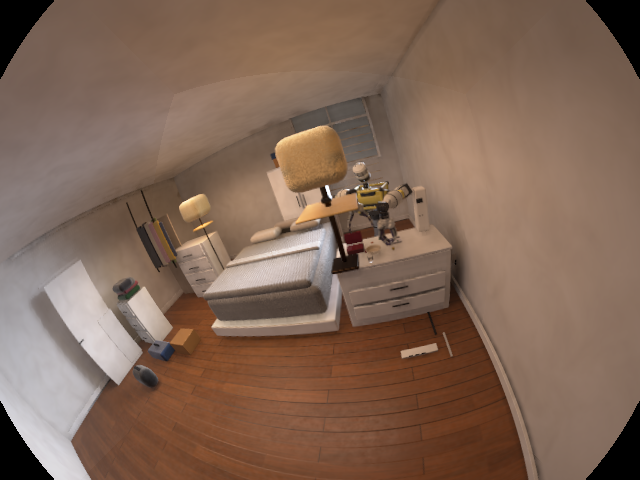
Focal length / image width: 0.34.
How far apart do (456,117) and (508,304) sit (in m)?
1.433

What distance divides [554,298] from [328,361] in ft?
6.391

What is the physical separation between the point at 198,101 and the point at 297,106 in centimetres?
196.9

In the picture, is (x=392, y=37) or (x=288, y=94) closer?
(x=392, y=37)

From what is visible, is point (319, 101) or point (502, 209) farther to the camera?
point (319, 101)

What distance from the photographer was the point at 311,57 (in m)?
1.403

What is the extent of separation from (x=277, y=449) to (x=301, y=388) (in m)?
0.655

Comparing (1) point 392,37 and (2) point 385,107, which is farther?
(2) point 385,107

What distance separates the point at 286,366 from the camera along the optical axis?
1980 mm

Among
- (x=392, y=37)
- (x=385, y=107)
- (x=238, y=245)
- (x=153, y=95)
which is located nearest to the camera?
(x=153, y=95)

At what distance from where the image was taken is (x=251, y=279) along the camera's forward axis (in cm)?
249.1

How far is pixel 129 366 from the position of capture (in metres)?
2.179

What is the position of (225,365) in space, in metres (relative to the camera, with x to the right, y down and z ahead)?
(-1.149, 1.526, 2.142)

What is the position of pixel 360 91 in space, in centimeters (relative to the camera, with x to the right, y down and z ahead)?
(68.7, -251.7, 301.3)

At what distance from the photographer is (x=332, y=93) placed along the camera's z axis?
2797mm

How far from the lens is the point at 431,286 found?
6.108 feet

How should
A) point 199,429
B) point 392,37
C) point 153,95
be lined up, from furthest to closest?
point 199,429
point 392,37
point 153,95

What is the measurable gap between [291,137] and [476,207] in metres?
1.518

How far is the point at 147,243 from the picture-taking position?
3.326 m

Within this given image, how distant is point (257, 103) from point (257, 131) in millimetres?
1892

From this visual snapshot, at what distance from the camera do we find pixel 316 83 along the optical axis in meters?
2.157

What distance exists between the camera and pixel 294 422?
1358 millimetres

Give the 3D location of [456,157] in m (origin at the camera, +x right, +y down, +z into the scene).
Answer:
(1.170, -0.707, 1.499)
